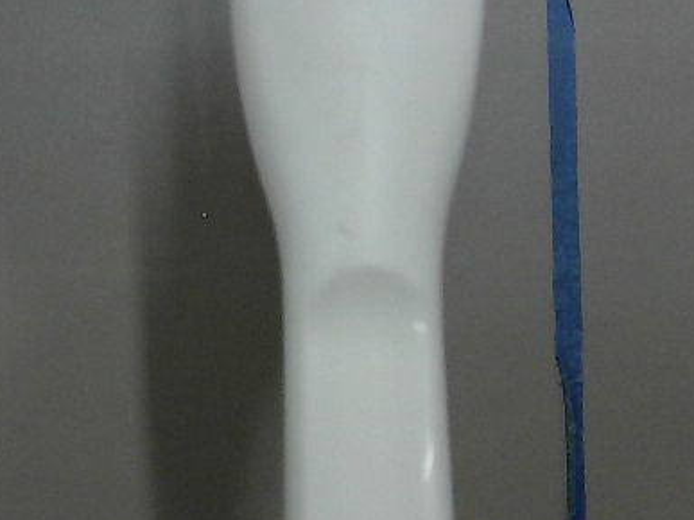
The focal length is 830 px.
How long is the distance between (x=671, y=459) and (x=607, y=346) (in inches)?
1.85

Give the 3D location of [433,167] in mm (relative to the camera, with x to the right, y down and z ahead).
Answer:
(18, -19, 175)

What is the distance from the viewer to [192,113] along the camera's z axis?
0.291m

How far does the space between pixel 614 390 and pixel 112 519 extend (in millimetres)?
186

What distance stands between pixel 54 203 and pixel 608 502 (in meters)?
0.226

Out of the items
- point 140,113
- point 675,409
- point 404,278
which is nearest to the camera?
point 404,278

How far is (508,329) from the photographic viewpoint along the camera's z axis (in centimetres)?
30.7

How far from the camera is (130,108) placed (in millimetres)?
289

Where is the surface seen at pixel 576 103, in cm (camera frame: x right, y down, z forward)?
(8.3, -5.7, 30.4)

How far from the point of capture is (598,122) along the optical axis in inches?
12.01

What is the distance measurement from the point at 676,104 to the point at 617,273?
0.212 feet

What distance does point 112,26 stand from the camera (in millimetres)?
286

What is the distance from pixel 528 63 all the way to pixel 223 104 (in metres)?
0.111

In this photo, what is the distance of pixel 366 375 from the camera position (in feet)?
0.543

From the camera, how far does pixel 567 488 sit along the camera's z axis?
1.026 feet

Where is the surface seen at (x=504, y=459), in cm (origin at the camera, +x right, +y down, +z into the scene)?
(5.6, 7.1, 31.0)

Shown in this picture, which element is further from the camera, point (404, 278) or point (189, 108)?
point (189, 108)

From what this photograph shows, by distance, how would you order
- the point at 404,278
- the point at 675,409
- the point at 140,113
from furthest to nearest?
the point at 675,409, the point at 140,113, the point at 404,278

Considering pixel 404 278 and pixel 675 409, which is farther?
pixel 675 409

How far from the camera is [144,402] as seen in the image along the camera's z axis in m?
0.297

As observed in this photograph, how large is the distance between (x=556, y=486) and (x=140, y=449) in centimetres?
15.0

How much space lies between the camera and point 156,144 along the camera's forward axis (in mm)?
291

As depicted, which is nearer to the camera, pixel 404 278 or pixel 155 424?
pixel 404 278
